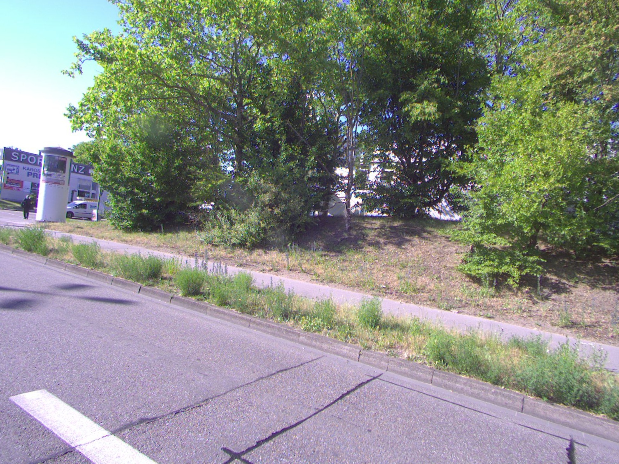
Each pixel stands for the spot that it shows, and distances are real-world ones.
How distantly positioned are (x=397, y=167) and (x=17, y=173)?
168 ft

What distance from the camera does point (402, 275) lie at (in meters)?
10.5

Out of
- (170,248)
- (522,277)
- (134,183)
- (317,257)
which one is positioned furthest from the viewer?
(134,183)

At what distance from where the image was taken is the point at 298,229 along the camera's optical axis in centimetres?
1448

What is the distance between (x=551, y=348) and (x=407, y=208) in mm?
11172

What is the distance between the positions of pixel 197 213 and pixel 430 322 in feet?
45.6

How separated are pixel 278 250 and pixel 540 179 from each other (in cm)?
792

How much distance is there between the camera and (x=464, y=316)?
807 cm

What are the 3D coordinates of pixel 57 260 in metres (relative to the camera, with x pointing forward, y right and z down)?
(10.15, -6.54, 0.71)

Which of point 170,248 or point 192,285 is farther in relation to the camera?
point 170,248

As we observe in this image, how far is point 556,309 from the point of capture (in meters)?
8.40

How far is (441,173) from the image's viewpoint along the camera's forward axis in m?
13.8

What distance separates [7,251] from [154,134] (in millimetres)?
7314

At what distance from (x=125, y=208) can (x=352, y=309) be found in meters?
13.3

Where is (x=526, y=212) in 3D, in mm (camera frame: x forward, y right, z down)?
(8699, 5025, -435)

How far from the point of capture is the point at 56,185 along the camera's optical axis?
21484mm

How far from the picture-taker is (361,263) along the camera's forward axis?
39.1 ft

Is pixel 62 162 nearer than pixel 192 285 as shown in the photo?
No

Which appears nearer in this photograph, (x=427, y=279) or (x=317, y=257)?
(x=427, y=279)

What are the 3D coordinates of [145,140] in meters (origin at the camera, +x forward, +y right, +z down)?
(16.54, -6.94, -3.72)

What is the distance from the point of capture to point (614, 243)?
831cm

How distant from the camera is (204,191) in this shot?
52.2ft

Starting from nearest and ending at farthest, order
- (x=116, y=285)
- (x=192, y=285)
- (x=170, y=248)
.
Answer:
(x=192, y=285) < (x=116, y=285) < (x=170, y=248)
